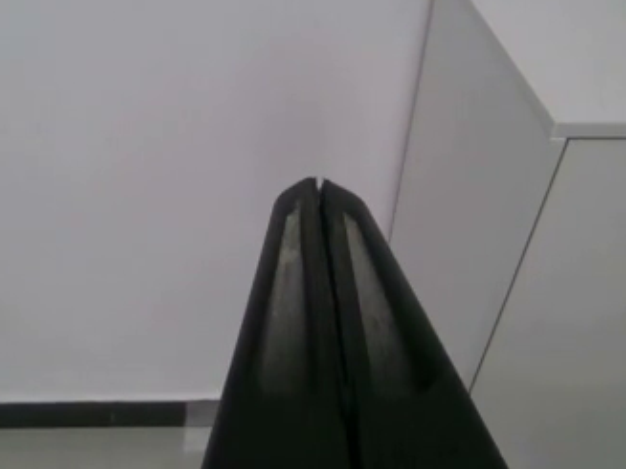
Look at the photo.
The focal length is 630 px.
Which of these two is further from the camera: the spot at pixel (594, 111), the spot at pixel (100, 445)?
The spot at pixel (100, 445).
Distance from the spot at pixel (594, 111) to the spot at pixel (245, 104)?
~40.3 cm.
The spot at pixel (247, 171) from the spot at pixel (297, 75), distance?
~13.8 cm.
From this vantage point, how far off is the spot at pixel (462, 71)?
~54.3 cm.
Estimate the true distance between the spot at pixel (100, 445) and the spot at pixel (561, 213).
~93.9 cm.
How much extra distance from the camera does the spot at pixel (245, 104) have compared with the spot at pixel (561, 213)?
~28.6 cm.
